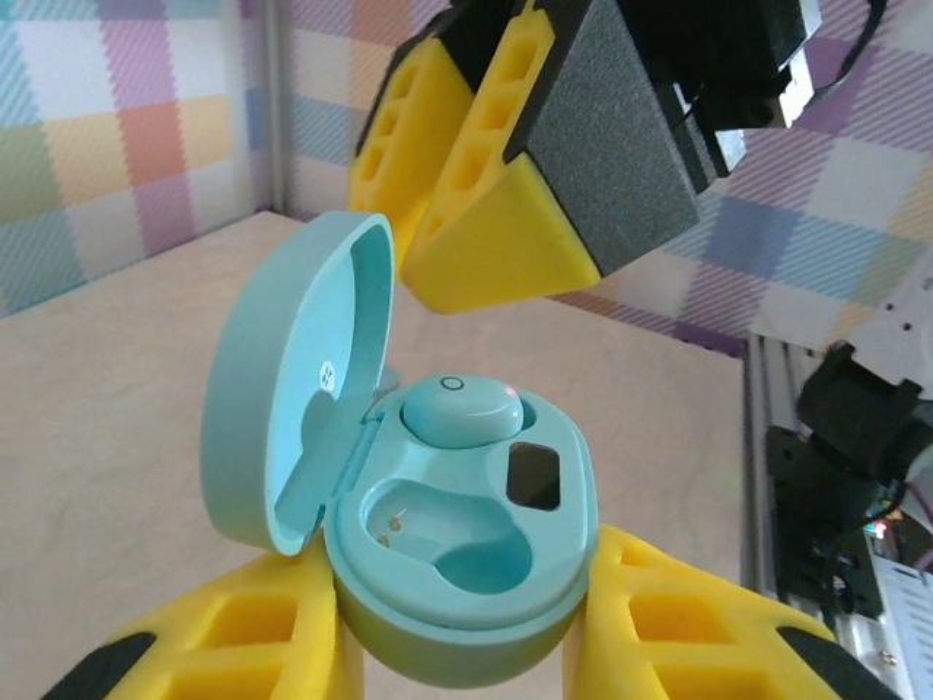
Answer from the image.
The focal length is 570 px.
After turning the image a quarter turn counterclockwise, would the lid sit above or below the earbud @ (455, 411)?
below
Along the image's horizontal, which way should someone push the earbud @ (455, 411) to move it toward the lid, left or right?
left
